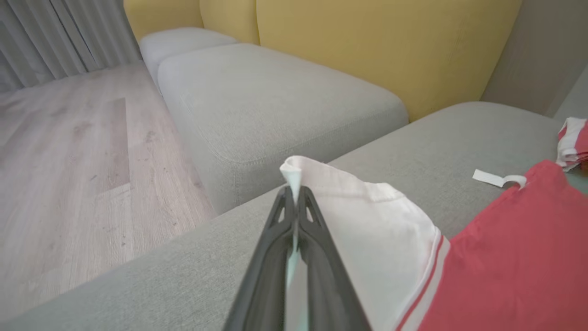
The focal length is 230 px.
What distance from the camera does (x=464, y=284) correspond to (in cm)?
18.1

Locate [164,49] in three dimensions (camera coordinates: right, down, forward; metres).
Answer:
(-0.767, -0.749, 1.303)

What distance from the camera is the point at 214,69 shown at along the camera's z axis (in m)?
0.82

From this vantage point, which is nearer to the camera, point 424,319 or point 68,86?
point 424,319

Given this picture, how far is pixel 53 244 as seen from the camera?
69.6cm

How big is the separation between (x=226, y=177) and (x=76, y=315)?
0.958 ft

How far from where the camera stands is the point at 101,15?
2.26 m

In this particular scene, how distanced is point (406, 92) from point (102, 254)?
104.5cm

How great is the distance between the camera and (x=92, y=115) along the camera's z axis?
1470mm

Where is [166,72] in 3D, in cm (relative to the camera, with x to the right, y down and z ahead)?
(-55.9, -45.4, 97.2)

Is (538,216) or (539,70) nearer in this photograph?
(538,216)

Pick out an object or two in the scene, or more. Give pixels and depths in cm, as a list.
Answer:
- yellow backrest [367, 45]: 71.3 cm
- wooden floor [69, 160]: 107.1 cm

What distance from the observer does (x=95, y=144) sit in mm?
1176

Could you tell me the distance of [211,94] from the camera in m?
0.65

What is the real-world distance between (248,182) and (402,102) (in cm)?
52.1

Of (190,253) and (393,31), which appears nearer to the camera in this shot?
(190,253)

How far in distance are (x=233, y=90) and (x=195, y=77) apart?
10.49 inches

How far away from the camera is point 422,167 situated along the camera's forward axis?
325mm
